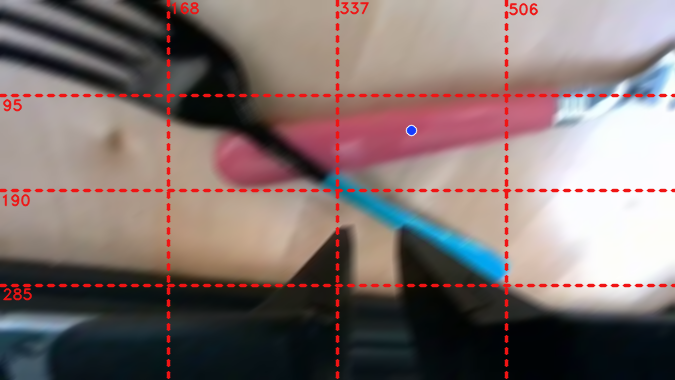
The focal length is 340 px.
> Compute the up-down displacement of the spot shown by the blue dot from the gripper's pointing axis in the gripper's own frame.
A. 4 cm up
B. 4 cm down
A
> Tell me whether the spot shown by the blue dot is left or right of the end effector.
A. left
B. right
B
